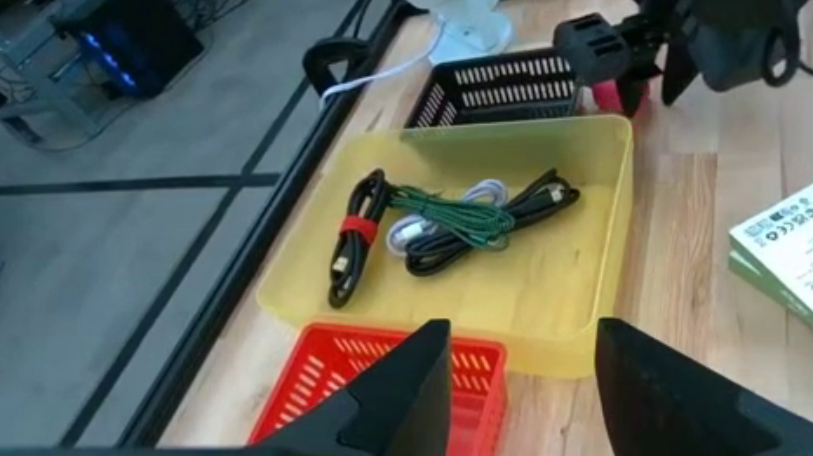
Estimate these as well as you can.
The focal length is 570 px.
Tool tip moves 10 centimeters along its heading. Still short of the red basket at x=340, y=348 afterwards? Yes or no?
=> Yes.
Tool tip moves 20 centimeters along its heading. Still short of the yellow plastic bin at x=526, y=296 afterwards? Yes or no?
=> Yes.
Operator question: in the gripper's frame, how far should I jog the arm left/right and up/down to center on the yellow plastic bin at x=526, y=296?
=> Right by 2.5 centimeters, then down by 11.9 centimeters.
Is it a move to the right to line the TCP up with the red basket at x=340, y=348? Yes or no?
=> No.
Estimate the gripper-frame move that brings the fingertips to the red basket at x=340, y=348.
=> Left by 10.7 centimeters, then down by 14.5 centimeters, then forward by 24.8 centimeters.
